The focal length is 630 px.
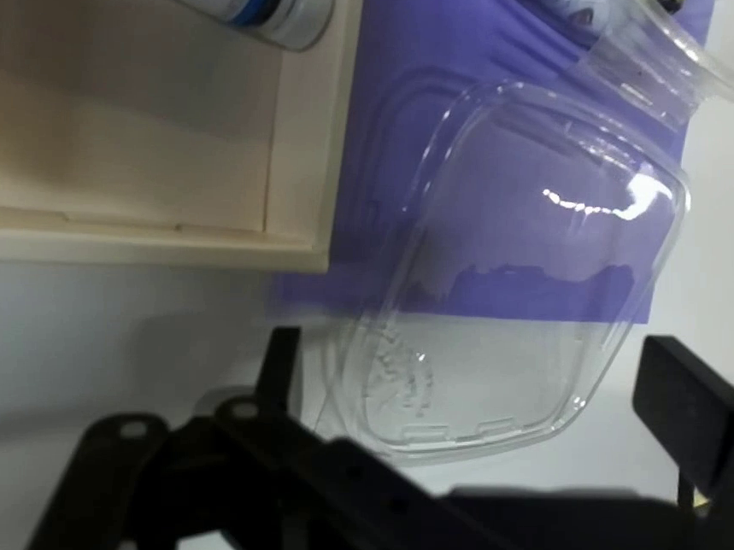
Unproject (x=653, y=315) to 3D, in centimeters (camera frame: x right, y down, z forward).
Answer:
(16.9, 2.4, 37.4)

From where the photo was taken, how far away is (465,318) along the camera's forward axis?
25.3 centimetres

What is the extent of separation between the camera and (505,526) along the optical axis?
90 mm

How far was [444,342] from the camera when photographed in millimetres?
247

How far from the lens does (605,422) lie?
1.167 ft

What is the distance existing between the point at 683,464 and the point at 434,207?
0.121 m

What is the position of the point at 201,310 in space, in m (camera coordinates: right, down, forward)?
(-0.046, 0.010, 0.174)

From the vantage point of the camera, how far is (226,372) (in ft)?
0.598

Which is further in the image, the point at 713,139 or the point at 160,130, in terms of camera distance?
the point at 713,139

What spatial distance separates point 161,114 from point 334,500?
111mm

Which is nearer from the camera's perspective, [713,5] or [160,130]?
[160,130]

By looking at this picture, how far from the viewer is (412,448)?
24.5 cm

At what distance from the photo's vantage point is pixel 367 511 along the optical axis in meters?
0.083

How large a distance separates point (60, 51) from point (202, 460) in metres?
0.095

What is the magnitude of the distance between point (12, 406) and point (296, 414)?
0.067 m

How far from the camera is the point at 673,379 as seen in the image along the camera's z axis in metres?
0.144

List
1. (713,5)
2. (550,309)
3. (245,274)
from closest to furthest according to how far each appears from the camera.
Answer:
(245,274)
(550,309)
(713,5)

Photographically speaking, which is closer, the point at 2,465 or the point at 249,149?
the point at 2,465

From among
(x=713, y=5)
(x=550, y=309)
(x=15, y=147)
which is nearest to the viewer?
(x=15, y=147)

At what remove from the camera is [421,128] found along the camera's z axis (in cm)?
21.8

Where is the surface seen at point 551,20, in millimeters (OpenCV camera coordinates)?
(72, -100, 250)

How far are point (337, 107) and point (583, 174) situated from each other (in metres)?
0.168

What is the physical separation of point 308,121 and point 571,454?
248 mm
